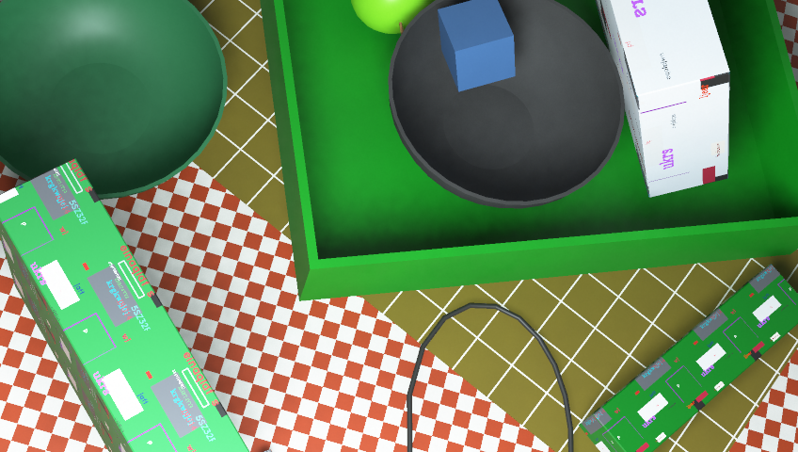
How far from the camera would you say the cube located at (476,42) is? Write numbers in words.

One hundred one centimetres.

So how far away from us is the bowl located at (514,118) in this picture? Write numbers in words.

One hundred nine centimetres.

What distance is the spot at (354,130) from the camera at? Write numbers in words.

One hundred six centimetres.

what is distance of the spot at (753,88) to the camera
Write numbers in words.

One hundred twelve centimetres.

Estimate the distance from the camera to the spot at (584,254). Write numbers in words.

One hundred one centimetres.

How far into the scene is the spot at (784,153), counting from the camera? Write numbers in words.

One hundred eight centimetres.

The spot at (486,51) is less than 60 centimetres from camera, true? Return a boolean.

False

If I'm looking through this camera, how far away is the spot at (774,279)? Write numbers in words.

One hundred four centimetres.

